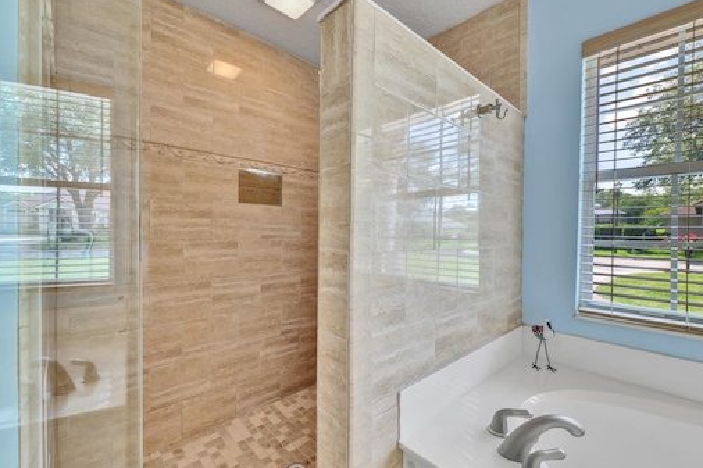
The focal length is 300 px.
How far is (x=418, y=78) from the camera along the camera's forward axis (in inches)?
44.9

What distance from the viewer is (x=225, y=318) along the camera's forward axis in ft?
6.12

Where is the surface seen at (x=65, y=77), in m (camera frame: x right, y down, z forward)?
(-0.79, -0.43, 0.78)

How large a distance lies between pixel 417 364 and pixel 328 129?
931mm

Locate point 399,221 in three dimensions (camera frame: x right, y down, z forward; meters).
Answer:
(0.16, -0.04, 1.08)

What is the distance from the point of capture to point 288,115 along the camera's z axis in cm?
219

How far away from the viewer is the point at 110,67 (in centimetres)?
82

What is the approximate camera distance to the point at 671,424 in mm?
1268

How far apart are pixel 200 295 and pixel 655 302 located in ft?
7.73

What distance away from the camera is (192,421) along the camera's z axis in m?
1.70

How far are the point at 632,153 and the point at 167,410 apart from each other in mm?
2783

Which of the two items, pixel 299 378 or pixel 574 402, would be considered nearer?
pixel 574 402

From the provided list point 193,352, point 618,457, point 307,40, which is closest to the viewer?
point 618,457

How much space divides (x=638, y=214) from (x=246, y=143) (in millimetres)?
2187

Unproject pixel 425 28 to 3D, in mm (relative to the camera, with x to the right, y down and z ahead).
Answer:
(488, -1384, 2057)

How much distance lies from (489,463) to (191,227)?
5.79 ft

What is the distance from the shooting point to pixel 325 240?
1004 millimetres

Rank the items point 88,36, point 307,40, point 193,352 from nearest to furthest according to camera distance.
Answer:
point 88,36 → point 193,352 → point 307,40

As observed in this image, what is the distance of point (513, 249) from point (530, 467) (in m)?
1.15

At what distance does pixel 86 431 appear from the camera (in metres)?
0.81

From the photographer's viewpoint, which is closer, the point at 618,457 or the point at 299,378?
the point at 618,457

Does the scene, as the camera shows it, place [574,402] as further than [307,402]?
No

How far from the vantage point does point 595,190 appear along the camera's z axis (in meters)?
1.64
